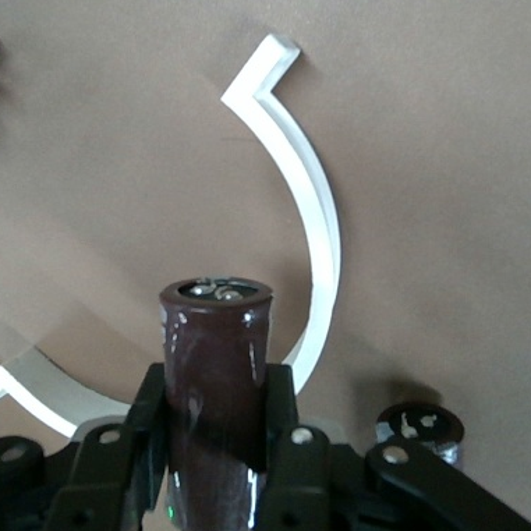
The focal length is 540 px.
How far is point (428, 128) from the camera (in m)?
0.183
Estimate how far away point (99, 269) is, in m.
0.227
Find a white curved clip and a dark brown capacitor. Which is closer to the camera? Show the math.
White curved clip: pixel (250, 98), depth ≈ 17.0 cm
Dark brown capacitor: pixel (215, 318), depth ≈ 13.3 cm
Comparison: 13.3 < 17.0
Answer: dark brown capacitor
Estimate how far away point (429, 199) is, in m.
0.188
